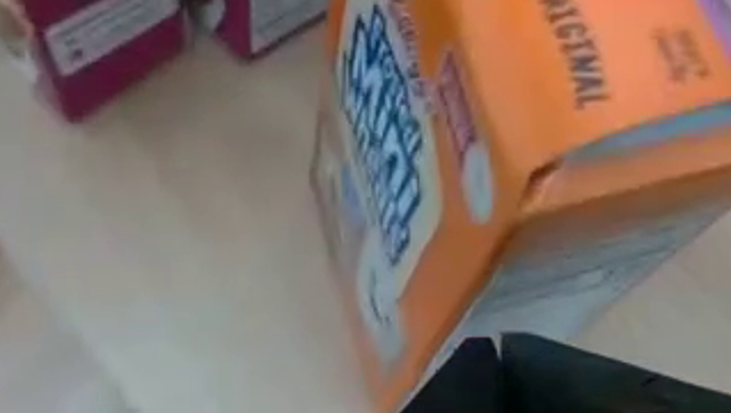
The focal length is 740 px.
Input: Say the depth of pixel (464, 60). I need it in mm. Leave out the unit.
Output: 92
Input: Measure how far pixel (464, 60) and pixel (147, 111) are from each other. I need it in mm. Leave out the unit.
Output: 147
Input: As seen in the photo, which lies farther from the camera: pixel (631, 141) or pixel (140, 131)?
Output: pixel (140, 131)
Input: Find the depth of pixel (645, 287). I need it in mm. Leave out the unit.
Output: 211
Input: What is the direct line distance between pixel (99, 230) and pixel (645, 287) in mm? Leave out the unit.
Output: 152
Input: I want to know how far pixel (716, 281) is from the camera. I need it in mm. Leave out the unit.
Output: 215
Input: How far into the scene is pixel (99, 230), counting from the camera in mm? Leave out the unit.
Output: 199
